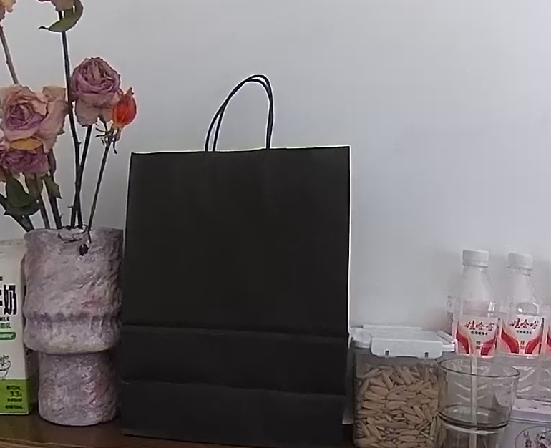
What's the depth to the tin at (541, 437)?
Roughly 48.7cm.
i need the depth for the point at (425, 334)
Roughly 58.3cm.
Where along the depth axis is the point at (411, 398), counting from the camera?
Roughly 53.5cm.
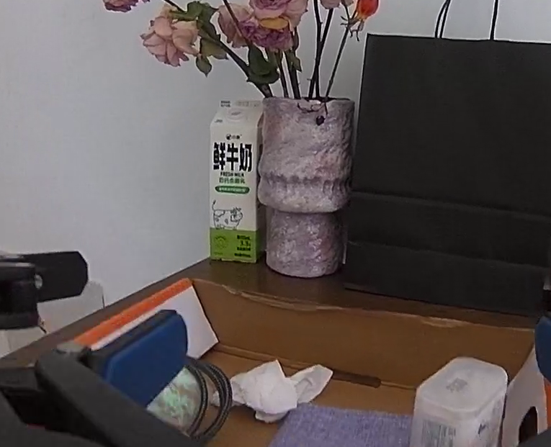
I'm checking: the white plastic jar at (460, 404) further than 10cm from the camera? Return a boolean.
True
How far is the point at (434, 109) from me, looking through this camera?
Roughly 60.5cm.
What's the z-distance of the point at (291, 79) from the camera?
Roughly 70.5cm.
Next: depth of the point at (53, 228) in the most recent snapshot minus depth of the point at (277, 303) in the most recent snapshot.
Roughly 65.2cm.
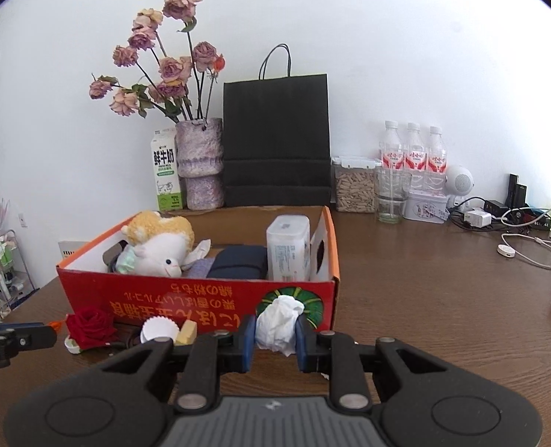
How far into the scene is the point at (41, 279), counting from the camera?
Roughly 119.0cm.
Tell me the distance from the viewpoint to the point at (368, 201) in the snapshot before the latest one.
Roughly 65.7cm.
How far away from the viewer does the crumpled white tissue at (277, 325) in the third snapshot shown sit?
Roughly 11.9cm.
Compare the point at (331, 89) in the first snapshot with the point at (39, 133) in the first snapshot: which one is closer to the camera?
The point at (39, 133) in the first snapshot.
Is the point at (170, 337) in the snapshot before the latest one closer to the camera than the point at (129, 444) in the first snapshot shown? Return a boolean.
True
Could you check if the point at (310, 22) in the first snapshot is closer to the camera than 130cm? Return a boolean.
True
